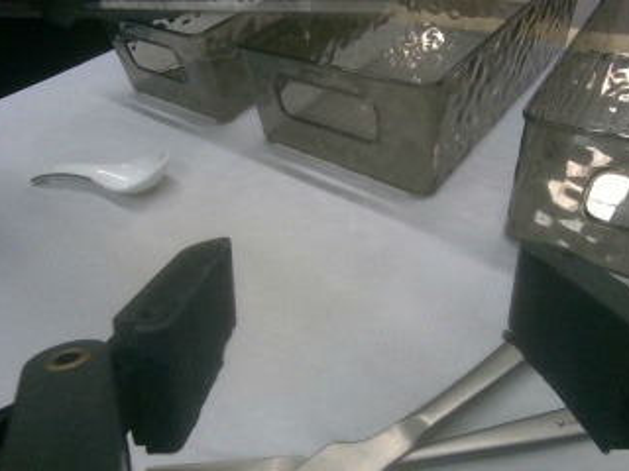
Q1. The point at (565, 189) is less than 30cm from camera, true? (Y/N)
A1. Y

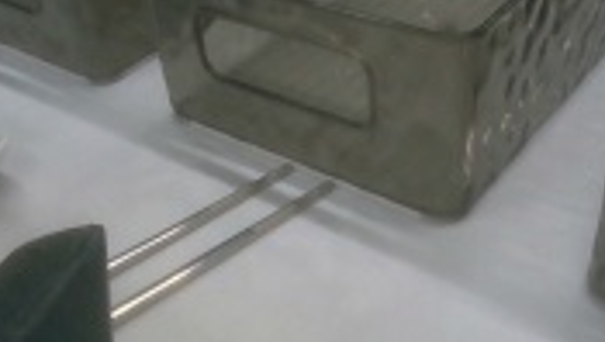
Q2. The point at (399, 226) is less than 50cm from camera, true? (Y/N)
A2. Y

